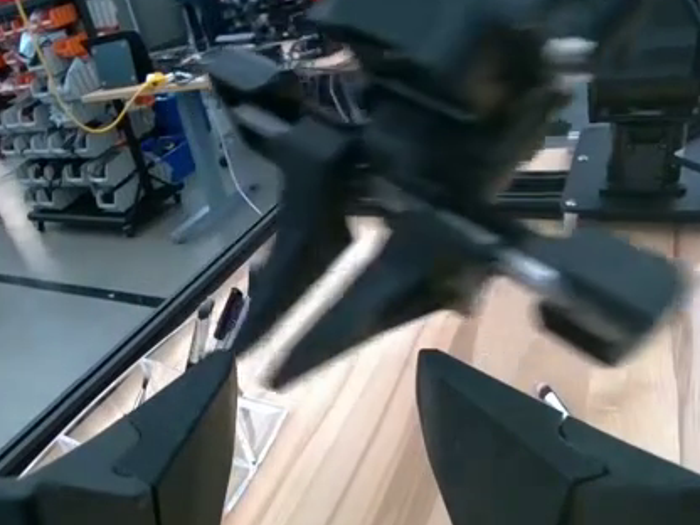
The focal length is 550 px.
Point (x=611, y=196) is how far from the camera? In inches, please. 20.4 in
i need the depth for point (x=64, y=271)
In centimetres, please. 261.9 cm
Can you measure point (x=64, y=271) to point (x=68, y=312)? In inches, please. 18.2 in
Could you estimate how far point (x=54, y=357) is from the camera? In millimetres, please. 1965 mm
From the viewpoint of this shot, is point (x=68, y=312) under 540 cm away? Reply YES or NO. YES
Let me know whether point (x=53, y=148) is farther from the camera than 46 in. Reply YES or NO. YES
